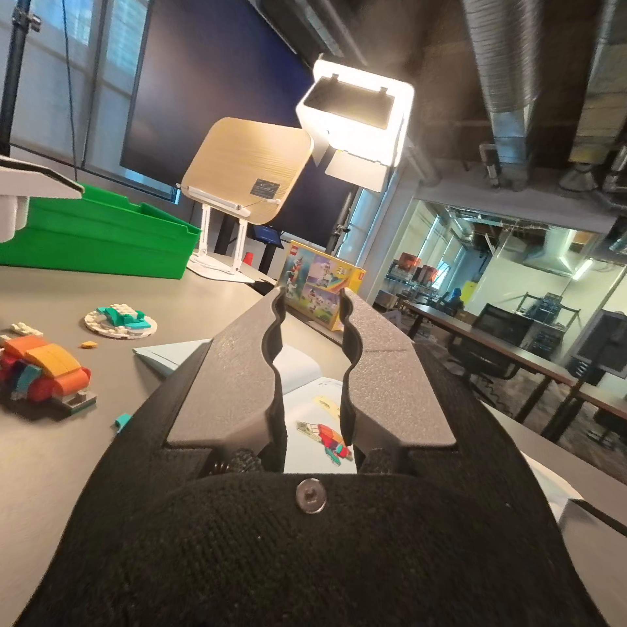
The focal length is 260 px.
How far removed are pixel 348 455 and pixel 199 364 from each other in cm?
18.0

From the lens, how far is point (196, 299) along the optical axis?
44.1 centimetres

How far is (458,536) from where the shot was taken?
0.045 metres

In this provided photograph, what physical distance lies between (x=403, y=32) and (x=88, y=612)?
404.0 centimetres

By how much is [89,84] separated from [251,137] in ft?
8.270

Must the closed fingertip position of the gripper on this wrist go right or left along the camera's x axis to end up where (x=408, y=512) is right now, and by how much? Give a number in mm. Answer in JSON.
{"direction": "right", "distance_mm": 18}

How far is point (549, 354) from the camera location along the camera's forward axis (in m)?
4.625

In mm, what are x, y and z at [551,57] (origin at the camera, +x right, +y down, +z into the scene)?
(2179, -2344, 2412)

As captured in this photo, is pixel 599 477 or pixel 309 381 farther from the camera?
pixel 599 477

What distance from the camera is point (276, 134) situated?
0.614 m

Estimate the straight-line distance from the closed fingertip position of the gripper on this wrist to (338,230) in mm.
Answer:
721

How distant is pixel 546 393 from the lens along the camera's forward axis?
4400mm

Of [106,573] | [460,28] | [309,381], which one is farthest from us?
[460,28]

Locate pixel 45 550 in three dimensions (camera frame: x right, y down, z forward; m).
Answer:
(-0.112, 0.099, 0.110)

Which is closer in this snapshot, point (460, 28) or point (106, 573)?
point (106, 573)

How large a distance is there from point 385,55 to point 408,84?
142.89 inches

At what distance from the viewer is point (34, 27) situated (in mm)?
635

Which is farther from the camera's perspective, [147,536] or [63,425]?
[63,425]

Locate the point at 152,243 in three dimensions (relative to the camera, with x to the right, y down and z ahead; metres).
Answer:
(-0.261, -0.114, 0.427)

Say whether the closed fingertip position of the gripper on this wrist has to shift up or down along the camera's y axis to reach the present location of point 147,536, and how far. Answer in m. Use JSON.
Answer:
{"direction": "down", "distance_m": 0.052}

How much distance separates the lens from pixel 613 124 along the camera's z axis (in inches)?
93.46

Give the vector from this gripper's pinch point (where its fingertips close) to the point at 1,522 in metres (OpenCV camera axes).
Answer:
(-0.133, 0.103, -0.041)

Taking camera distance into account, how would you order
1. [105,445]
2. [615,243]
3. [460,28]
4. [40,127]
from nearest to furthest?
[105,445], [40,127], [460,28], [615,243]

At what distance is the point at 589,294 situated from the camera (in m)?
4.568

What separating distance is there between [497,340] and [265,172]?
2428 mm

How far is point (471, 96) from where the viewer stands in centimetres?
314.3

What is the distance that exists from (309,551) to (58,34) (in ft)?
10.623
